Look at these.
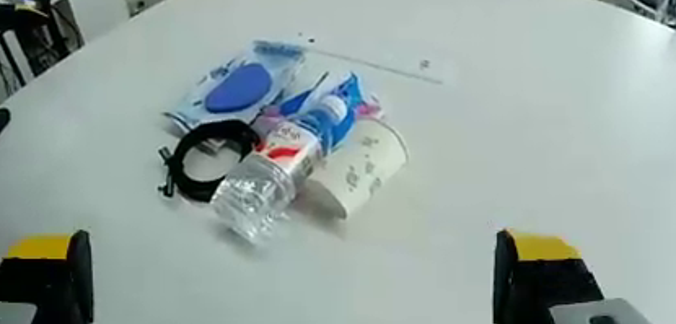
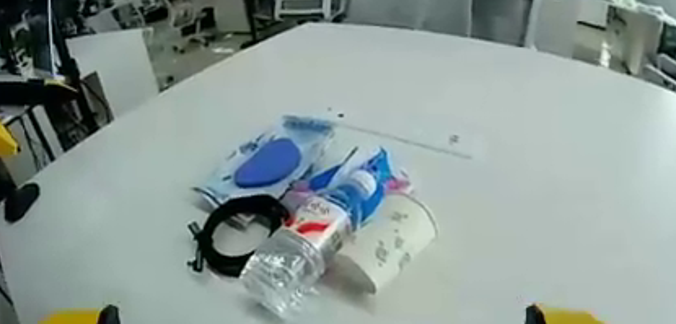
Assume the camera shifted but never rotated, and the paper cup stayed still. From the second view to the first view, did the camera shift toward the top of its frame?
No.
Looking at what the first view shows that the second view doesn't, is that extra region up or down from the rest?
Down.
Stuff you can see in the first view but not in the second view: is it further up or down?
Down.
